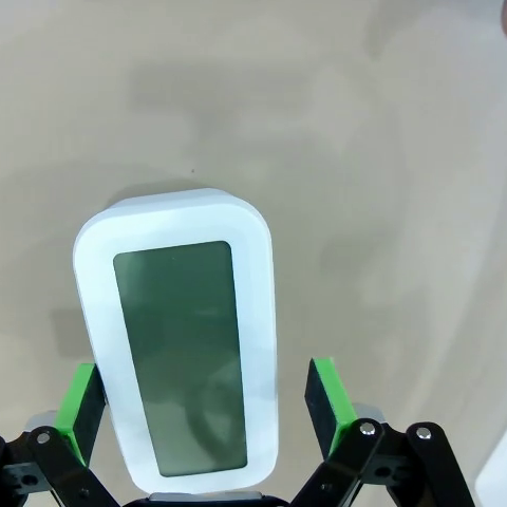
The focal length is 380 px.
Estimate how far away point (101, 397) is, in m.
0.15
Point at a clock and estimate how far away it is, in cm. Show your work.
Pixel: (180, 338)
Edge pixels: (93, 353), (274, 332)
Span in the image = √((274 − 93)² + (353 − 332)²) = 182 px
Actual span ≈ 6.8 cm
Distance = focal length × actual span / span in the image = 380 × 6.8 / 182 = 14.2 cm
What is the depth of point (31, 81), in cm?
14.9
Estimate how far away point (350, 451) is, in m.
0.08
